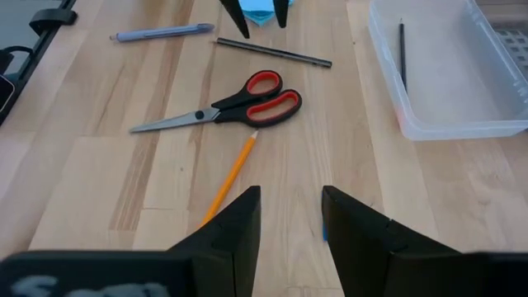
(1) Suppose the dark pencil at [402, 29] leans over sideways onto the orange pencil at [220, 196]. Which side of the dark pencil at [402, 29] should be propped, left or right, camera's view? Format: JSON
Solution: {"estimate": "left"}
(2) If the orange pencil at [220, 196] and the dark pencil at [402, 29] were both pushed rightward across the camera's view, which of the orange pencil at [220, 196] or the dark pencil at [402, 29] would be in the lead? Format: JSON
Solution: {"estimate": "the dark pencil"}
